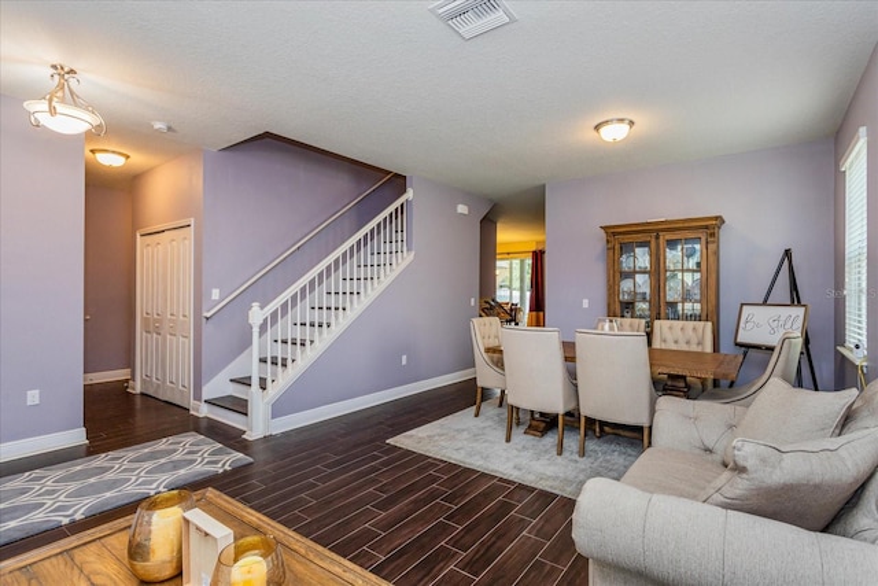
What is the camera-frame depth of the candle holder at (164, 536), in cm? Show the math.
Edges: (167, 491), (150, 583)
Real size across the view ≈ 25.1 cm
Apparent size = √((167 - 150)² + (583 - 491)²) = 94 px
Focal length ≈ 430 px
Depth = focal length × real size / apparent size = 430 × 25.1 / 94 = 114.8 cm
